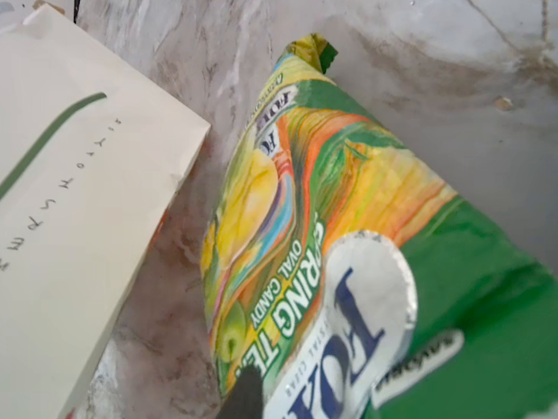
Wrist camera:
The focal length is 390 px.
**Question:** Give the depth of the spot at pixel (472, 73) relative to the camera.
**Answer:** 129 mm

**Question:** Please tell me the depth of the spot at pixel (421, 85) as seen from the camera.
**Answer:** 145 mm

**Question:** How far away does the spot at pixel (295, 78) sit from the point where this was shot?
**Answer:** 152 mm

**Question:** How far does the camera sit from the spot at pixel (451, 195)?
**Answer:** 91 mm

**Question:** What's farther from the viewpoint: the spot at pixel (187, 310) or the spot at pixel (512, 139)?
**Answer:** The spot at pixel (187, 310)

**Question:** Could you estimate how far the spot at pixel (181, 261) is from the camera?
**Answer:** 277 mm

